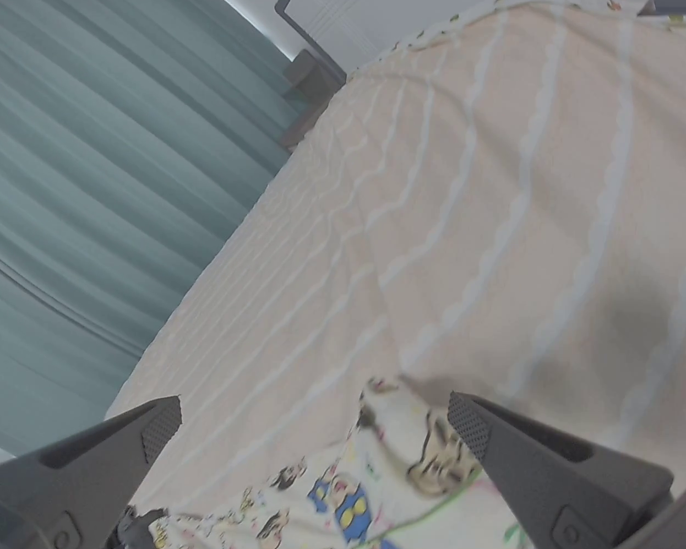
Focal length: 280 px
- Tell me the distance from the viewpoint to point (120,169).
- 39.8 inches.
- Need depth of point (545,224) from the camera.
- 8.4 inches.
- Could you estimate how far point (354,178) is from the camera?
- 16.6 inches.
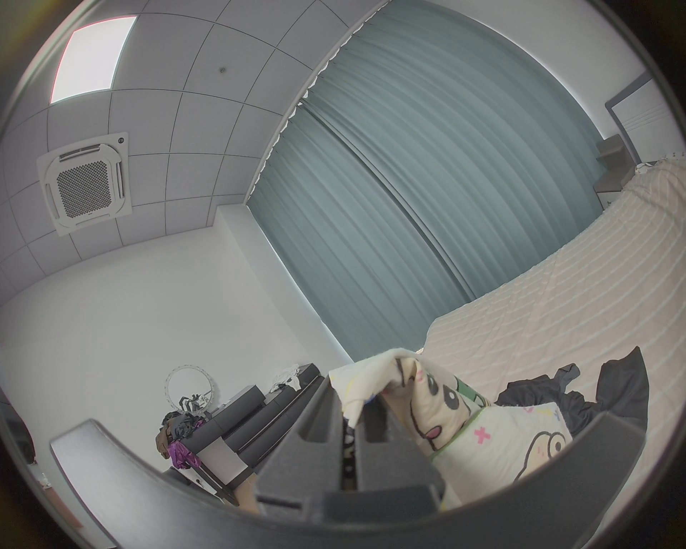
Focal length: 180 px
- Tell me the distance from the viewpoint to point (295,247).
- 86.4 inches.
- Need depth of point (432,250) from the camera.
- 54.6 inches.
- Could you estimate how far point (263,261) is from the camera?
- 87.0 inches.
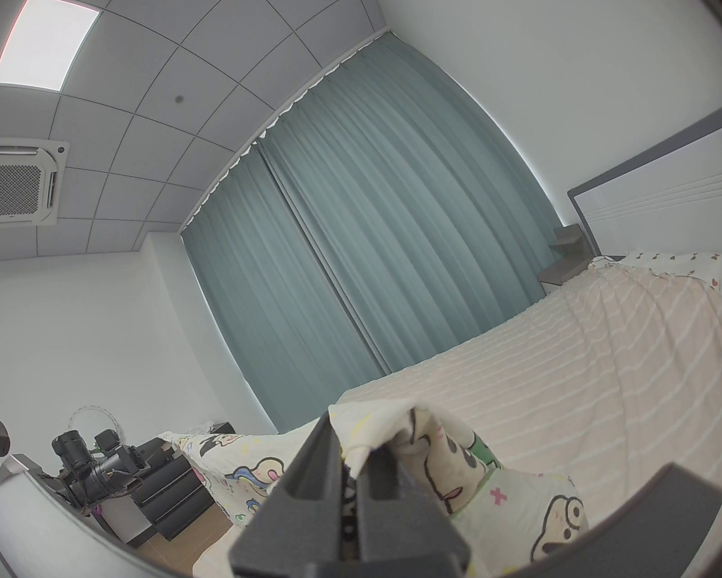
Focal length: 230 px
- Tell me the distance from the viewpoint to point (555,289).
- 51.8 inches.
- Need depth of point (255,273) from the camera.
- 85.6 inches.
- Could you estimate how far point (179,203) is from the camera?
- 82.6 inches.
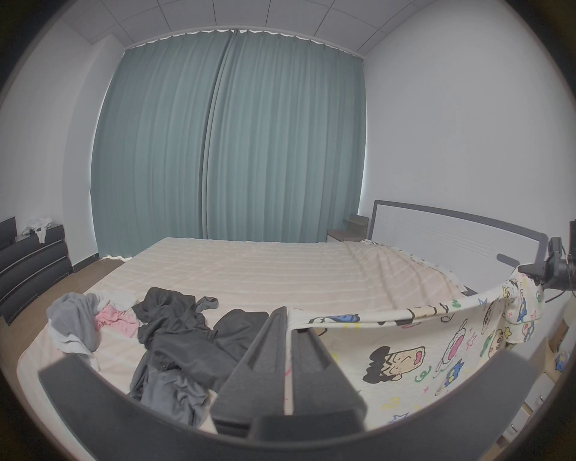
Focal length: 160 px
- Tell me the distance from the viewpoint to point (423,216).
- 36.4 inches.
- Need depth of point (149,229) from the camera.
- 53.5 inches.
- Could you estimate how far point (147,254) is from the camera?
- 31.6 inches.
